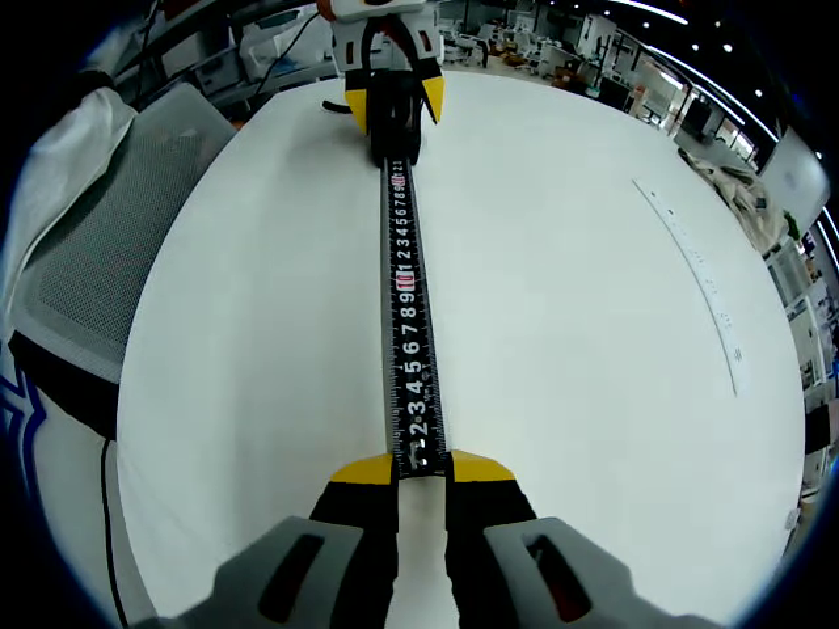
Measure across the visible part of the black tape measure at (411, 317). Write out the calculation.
Physical span ≈ 2.5 cm
Edges: (383, 321), (430, 315)
Apparent span = sqrt((430 - 383)^2 + (321 - 315)^2) = 47 px
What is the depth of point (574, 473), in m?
0.121
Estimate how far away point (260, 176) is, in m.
0.226
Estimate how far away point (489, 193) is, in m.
0.211
